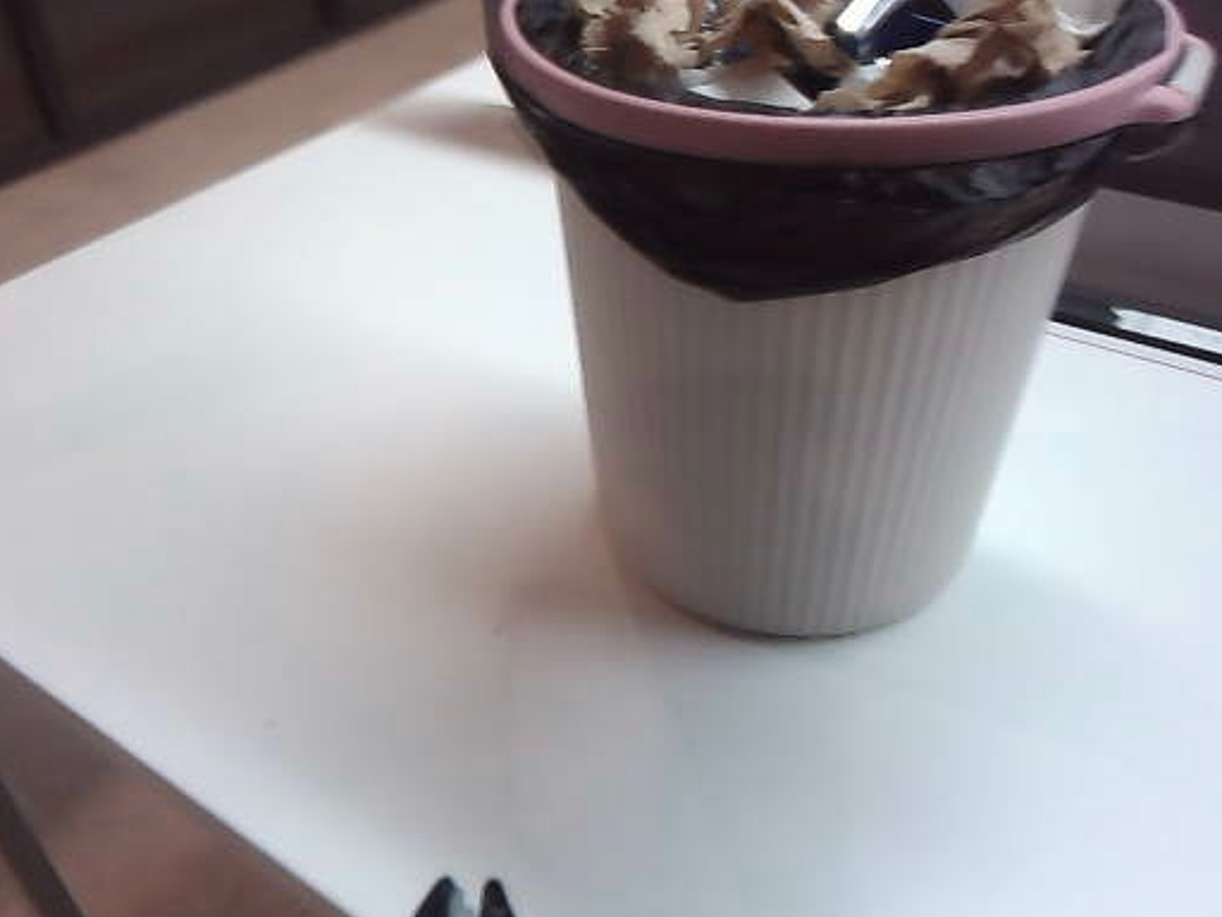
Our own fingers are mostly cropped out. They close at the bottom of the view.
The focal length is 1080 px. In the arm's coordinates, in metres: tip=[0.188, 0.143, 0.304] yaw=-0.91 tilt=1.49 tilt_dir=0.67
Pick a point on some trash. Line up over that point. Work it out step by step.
Trash: at (846, 22)
Where the gripper would land: below the image
Gap right in the image ≈ 0.103 m
Gap up in the image ≈ 0.367 m
Image right, in the arm's axes = (cos(yaw), sin(yaw)) = (cos(-0.91), sin(-0.91)) = (0.614, -0.790)
Image up, in the arm's axes = (-sin(yaw), cos(yaw)) = (0.790, 0.614)
Move = gap right × image right + gap up × image up = 0.103 × (0.614, -0.790) + 0.367 × (0.790, 0.614) = (0.353, 0.144) m
New position = tip + move = (0.188, 0.143) + (0.353, 0.144) = (0.541, 0.287) m
Distance to move = √(0.353² + 0.144²) = 0.381 m
Lined up before moving (within 0.02 m)? 0.381 ≥ 0.02, so no
